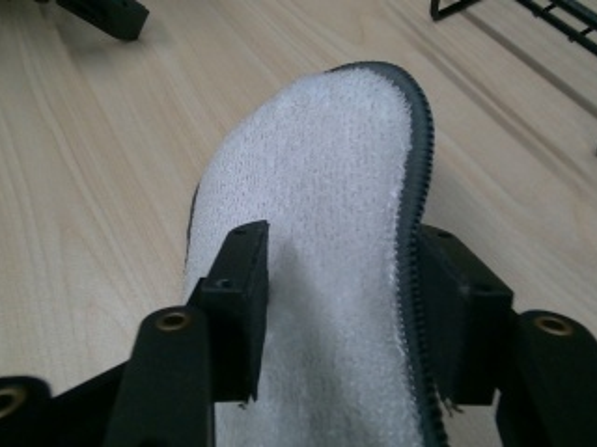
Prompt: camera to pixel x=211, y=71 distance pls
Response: 8.2 in

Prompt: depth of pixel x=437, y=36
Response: 8.1 in

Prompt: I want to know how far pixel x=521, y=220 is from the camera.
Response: 6.1 in

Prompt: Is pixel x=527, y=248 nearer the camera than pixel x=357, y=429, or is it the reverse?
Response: pixel x=357, y=429

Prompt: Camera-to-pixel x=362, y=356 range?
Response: 3.3 in

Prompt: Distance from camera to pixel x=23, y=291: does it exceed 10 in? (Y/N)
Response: N

